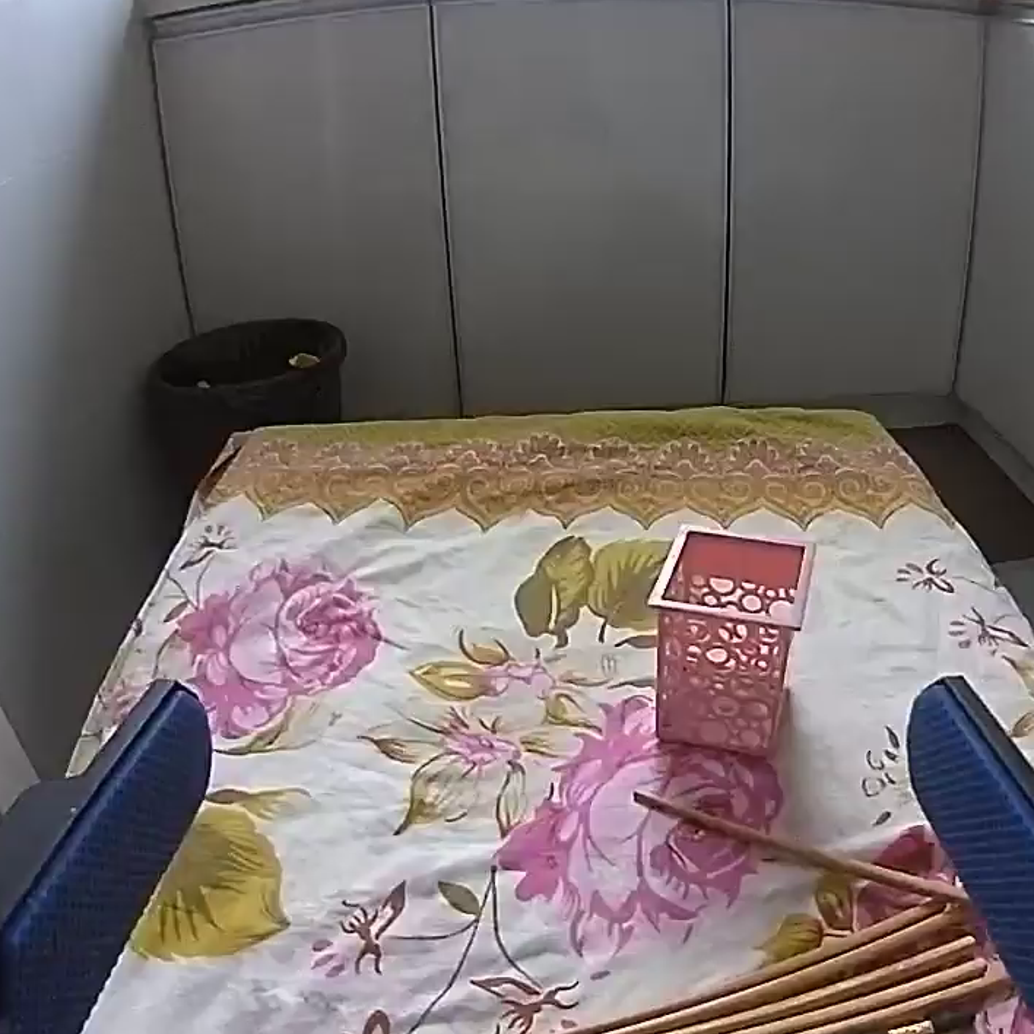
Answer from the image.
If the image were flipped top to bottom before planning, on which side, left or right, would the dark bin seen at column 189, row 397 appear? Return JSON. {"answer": "left"}
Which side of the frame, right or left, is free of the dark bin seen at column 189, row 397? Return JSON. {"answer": "right"}
